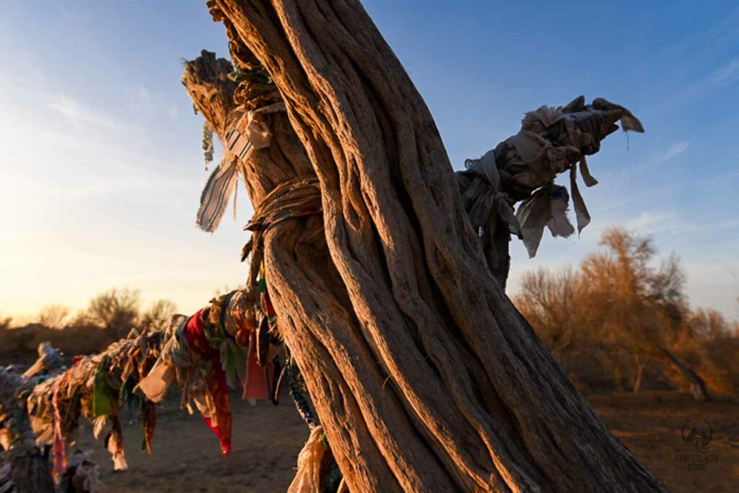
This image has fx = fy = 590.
nearer item, pixel 382,375 vs the knotted fabric bundle @ 540,170: pixel 382,375
depth to the striped blue cloth: 5.1 ft
pixel 445,316 z distance from camera: 3.4 ft
